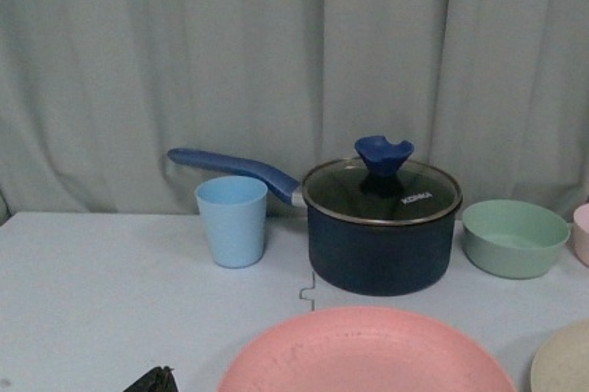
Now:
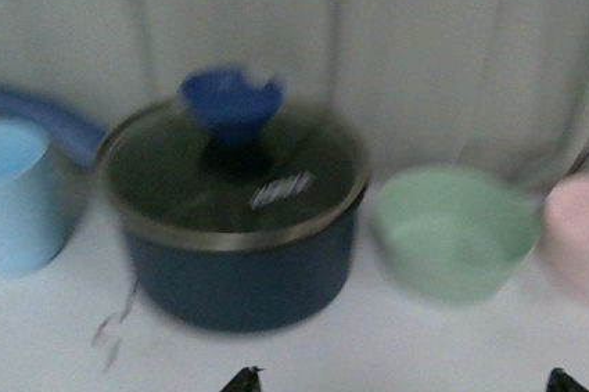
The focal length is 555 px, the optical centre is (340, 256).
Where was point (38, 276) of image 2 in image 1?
[252, 268]
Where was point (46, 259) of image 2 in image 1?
[254, 260]
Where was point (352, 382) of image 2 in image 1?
[462, 316]
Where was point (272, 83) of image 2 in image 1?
[405, 141]
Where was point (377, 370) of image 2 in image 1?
[476, 311]
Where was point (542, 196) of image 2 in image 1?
[571, 214]
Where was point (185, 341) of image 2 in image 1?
[354, 298]
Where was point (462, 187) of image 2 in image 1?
[516, 212]
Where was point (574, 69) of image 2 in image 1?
[582, 132]
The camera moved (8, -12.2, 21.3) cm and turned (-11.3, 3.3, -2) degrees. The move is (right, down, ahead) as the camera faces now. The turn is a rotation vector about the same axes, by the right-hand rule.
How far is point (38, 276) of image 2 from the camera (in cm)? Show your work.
Same point in image 1: (252, 268)
Lens distortion: small
With the camera's turn undone = (252, 268) rotated by (11.3, -3.3, 2) degrees = (219, 153)
Shift in x = 219 − 38 = 181 px
Pixels from centre = 219 − 340 = -121 px
Depth = (focal length × move right − pixels from centre × move ahead) ÷ shift = (555 × 8 − (-121) × 21.3) ÷ 181 = (4440 − (-2577.3)) ÷ 181 = 7017.3 ÷ 181 = 38.8 cm
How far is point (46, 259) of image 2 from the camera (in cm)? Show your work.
Same point in image 1: (254, 260)
Lens distortion: small
With the camera's turn undone = (254, 260) rotated by (11.3, -3.3, 2) degrees = (221, 145)
Shift in x = 221 − 46 = 175 px
Pixels from centre = 221 − 340 = -119 px
Depth = (focal length × move right − pixels from centre × move ahead) ÷ shift = (555 × 8 − (-119) × 21.3) ÷ 175 = (4440 − (-2534.7)) ÷ 175 = 6974.7 ÷ 175 = 39.9 cm
